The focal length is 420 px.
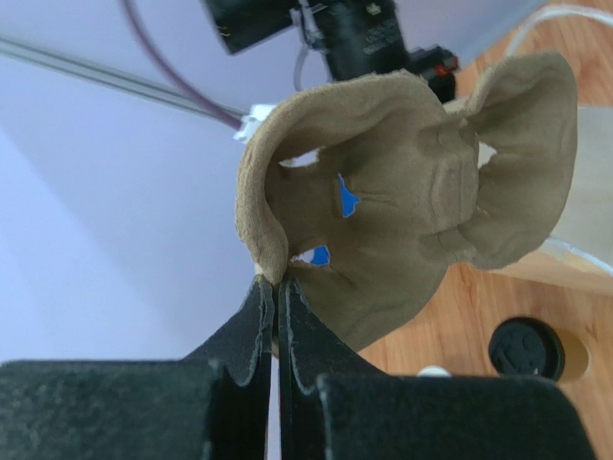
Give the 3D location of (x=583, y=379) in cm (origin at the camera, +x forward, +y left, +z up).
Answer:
(53.8, -34.8, -18.8)

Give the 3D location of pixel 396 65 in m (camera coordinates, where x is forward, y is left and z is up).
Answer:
(0.298, -0.063, 0.116)

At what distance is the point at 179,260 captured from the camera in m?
0.799

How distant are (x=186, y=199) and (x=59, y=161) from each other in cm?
24.4

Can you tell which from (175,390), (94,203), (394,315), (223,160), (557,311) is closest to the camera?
(175,390)

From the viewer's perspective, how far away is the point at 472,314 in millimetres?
693

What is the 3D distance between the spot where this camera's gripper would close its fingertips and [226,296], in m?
0.710

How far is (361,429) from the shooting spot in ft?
0.099

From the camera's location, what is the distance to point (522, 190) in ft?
0.575

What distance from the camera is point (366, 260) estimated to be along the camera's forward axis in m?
0.167

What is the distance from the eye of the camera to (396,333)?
82.9cm

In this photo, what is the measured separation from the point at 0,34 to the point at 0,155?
24.3 centimetres

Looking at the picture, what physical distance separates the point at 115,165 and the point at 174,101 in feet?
0.657

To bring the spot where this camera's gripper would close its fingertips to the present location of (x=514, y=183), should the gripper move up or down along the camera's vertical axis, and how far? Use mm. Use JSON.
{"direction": "up", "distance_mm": 40}

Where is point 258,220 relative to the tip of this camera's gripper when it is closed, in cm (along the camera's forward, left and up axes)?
(-2.8, 0.4, 2.3)

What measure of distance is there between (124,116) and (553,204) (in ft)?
2.732

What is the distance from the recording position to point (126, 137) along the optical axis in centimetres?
81.2

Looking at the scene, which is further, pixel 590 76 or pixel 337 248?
pixel 590 76

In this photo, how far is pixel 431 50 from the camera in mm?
305

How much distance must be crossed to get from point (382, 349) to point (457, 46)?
0.619 metres

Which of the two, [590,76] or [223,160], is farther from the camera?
[223,160]

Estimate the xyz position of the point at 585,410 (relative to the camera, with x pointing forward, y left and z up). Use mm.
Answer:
(531, -345, -224)

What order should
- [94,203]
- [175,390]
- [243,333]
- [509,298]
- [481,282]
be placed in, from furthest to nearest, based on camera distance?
[94,203] → [481,282] → [509,298] → [243,333] → [175,390]

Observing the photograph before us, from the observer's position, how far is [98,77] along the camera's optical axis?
0.806 meters

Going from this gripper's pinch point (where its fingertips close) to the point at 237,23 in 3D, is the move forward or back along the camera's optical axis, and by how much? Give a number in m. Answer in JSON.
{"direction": "forward", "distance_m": 0.123}

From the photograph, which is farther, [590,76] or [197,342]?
[197,342]
